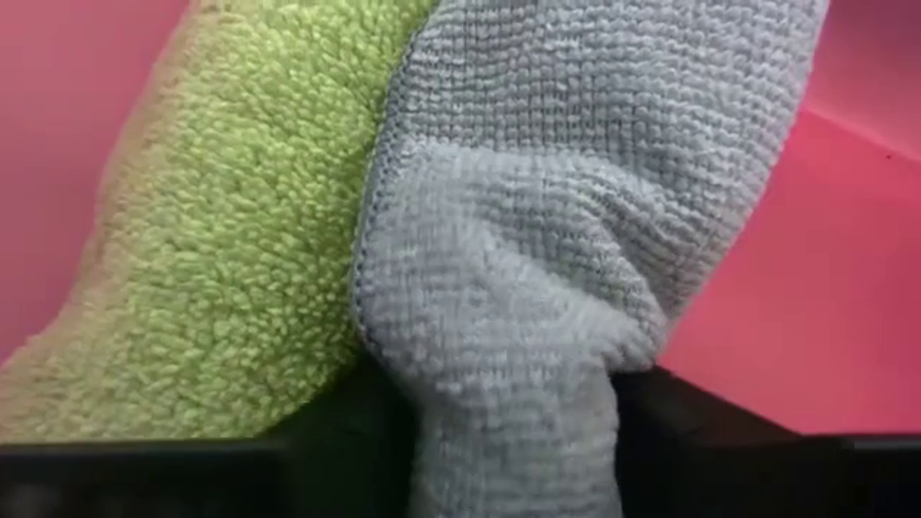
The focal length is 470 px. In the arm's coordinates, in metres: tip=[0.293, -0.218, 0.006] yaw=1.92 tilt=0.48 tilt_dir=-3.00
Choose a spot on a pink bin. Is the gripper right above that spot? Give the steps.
Pink bin: at (749, 317)
Going straight down, the gripper lands at: (501, 338)
Offset right in the picture: about 0.077 m
Offset up in the picture: about 0.005 m
Picture right, in the arm's axes = (cos(yaw), sin(yaw)) = (cos(1.92), sin(1.92)) = (-0.342, 0.940)
Picture up, in the arm's axes = (-sin(yaw), cos(yaw)) = (-0.940, -0.342)
Move = offset right * picture right + offset up * picture up = 0.077 * (-0.342, 0.940) + 0.005 * (-0.940, -0.342) = (-0.031, 0.071) m
Goal = tip + move = (0.293, -0.218) + (-0.031, 0.071) = (0.262, -0.147) m
Length of the move = sqrt((-0.031)^2 + 0.071^2) = 0.077 m
Lined up (within 0.02 m)? 0.077 >= 0.02, so no
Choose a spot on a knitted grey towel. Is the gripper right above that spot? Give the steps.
Knitted grey towel: at (577, 246)
Going straight down, the gripper lands at: (501, 338)
Offset right in the picture: about 0.005 m
Offset up in the picture: about 0.017 m
Picture right, in the arm's axes = (cos(yaw), sin(yaw)) = (cos(1.92), sin(1.92)) = (-0.342, 0.940)
Picture up, in the arm's axes = (-sin(yaw), cos(yaw)) = (-0.940, -0.342)
Move = offset right * picture right + offset up * picture up = 0.005 * (-0.342, 0.940) + 0.017 * (-0.940, -0.342) = (-0.018, -0.001) m
Goal = tip + move = (0.293, -0.218) + (-0.018, -0.001) = (0.275, -0.219) m
Length of the move = sqrt((-0.018)^2 + (-0.001)^2) = 0.018 m
Lined up (within 0.02 m)? 0.018 < 0.02, so yes
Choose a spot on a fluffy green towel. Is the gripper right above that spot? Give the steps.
Fluffy green towel: at (229, 246)
Going straight down, the gripper lands at: (501, 338)
Offset right in the picture: about -0.052 m
Offset up in the picture: about 0.017 m
Picture right, in the arm's axes = (cos(yaw), sin(yaw)) = (cos(1.92), sin(1.92)) = (-0.342, 0.940)
Picture up, in the arm's axes = (-sin(yaw), cos(yaw)) = (-0.940, -0.342)
Move = offset right * picture right + offset up * picture up = -0.052 * (-0.342, 0.940) + 0.017 * (-0.940, -0.342) = (0.002, -0.055) m
Goal = tip + move = (0.293, -0.218) + (0.002, -0.055) = (0.295, -0.273) m
Length of the move = sqrt(0.002^2 + (-0.055)^2) = 0.055 m
Lined up (within 0.02 m)? 0.055 >= 0.02, so no
